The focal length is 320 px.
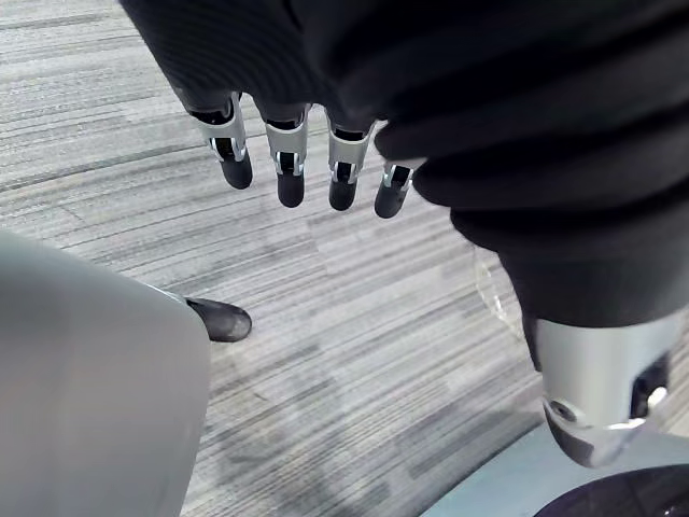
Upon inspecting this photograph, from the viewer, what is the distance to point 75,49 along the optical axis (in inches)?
20.96

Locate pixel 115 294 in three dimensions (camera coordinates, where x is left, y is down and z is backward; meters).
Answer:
(0.126, 0.014, -0.171)

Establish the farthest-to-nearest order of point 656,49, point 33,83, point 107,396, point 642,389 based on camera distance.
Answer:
1. point 33,83
2. point 107,396
3. point 642,389
4. point 656,49

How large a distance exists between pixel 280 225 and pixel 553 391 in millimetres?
560

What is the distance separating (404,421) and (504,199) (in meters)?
0.606

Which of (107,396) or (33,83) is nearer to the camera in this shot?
(107,396)

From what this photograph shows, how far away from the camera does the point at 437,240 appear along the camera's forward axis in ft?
2.276

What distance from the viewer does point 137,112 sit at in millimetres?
562

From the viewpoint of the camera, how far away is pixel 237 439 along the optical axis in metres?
0.515

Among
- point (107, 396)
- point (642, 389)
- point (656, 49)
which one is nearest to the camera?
point (656, 49)

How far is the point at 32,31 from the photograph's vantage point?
0.503 m

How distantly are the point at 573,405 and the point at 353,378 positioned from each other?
1.700 ft

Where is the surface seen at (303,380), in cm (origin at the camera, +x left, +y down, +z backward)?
(8.9, 19.3, -56.0)

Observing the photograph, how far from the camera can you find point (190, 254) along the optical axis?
0.550m

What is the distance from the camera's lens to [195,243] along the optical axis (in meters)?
0.555

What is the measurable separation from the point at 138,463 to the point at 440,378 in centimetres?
55.1

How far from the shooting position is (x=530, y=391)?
673 mm

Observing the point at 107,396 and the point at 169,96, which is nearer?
the point at 107,396

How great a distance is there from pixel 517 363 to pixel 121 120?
87.2 cm

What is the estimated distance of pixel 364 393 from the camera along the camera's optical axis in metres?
0.583

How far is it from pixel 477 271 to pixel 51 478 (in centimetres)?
69.7

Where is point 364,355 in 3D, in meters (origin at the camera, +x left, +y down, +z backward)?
(-0.018, 0.161, -0.598)

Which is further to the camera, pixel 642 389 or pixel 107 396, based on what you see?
pixel 107 396
